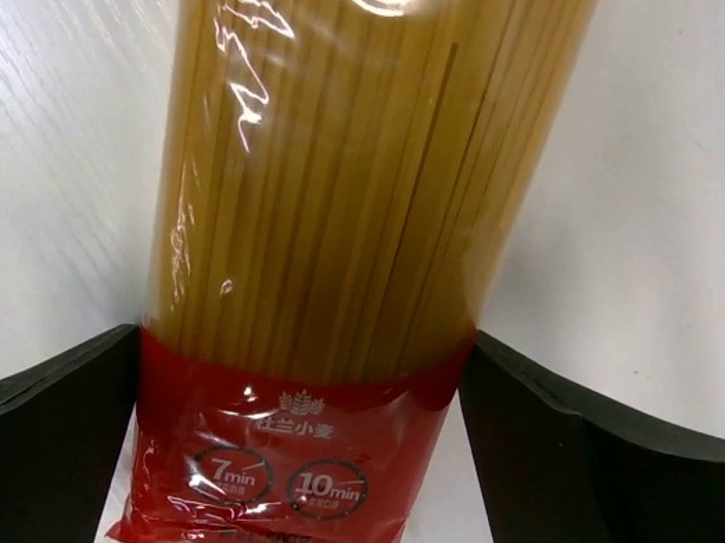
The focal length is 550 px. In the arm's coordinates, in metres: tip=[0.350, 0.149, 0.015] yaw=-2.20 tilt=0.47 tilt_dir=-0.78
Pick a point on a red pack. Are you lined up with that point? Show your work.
Red pack: at (264, 471)
Going straight down, the gripper lands at: (296, 337)
Gap right in the picture ≈ -0.010 m
Gap up in the picture ≈ -0.024 m
Picture right, in the arm's axes = (cos(yaw), sin(yaw)) = (cos(-2.20), sin(-2.20)) = (-0.589, -0.808)
Picture up, in the arm's axes = (-sin(yaw), cos(yaw)) = (0.808, -0.589)
Move = gap right * picture right + gap up * picture up = -0.010 * (-0.589, -0.808) + (-0.024) * (0.808, -0.589) = (-0.014, 0.022) m
Target = tip + move = (0.350, 0.149) + (-0.014, 0.022) = (0.336, 0.171) m
Distance to move = sqrt((-0.014)^2 + 0.022^2) = 0.026 m
Lined up (within 0.02 m)? 0.026 >= 0.02, so no
